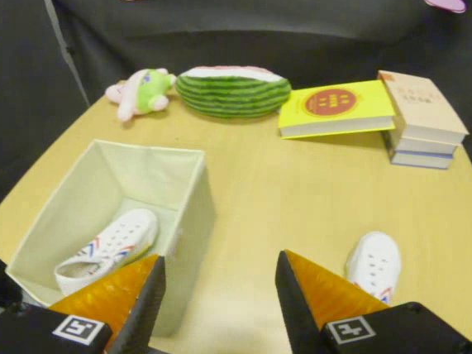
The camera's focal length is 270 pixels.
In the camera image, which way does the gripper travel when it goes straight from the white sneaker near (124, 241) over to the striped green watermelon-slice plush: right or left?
right

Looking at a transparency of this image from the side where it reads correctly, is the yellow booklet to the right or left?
right

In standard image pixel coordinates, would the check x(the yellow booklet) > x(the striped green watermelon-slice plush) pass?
yes

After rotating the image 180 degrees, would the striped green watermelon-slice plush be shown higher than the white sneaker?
no

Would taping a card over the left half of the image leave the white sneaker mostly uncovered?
no

